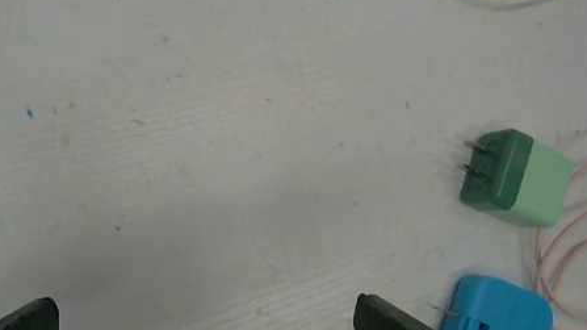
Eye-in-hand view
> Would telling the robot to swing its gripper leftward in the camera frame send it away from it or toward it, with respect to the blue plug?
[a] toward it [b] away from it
b
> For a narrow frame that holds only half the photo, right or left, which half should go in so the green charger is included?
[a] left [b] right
b
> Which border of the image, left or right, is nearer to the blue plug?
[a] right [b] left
a
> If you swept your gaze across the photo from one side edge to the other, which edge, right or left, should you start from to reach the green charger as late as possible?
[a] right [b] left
b
